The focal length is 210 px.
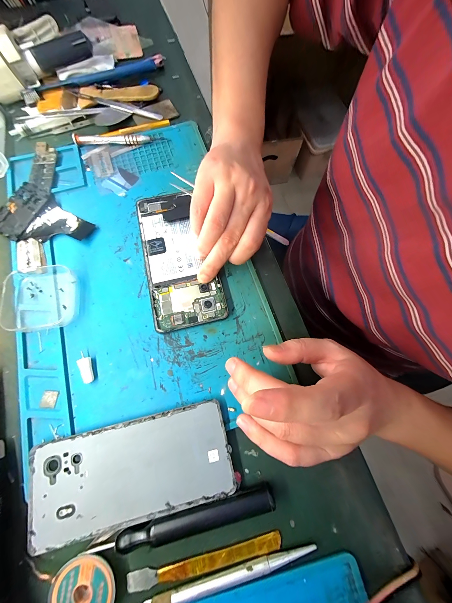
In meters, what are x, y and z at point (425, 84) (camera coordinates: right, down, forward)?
(0.156, -0.169, 0.167)

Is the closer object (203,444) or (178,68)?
(203,444)

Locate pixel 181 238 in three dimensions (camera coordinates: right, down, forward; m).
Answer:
(-0.050, -0.070, 0.238)

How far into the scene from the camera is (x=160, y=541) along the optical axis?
159 mm

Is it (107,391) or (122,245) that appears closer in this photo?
(107,391)

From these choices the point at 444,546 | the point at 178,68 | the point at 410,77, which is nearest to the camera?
the point at 410,77

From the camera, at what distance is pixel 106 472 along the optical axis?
17.5 cm

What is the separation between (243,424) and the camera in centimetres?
15.5

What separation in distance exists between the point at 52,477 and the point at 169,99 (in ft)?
1.50

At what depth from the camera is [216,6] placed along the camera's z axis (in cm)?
21.5

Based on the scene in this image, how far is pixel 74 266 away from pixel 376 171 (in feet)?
1.08

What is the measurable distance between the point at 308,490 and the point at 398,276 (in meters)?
0.21

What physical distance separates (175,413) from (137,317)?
100mm

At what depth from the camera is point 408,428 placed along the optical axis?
186 millimetres

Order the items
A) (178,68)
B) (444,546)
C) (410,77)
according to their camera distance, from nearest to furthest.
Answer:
(410,77) → (178,68) → (444,546)

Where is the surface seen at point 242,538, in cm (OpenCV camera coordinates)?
(1.3, 18.8, 16.9)

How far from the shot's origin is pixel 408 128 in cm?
18.0

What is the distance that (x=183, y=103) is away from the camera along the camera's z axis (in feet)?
1.01

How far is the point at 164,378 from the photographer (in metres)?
0.20

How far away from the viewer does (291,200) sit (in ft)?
3.99

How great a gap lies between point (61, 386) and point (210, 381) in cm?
13.7

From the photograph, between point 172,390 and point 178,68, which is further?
point 178,68

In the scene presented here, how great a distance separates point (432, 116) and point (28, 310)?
0.39 metres
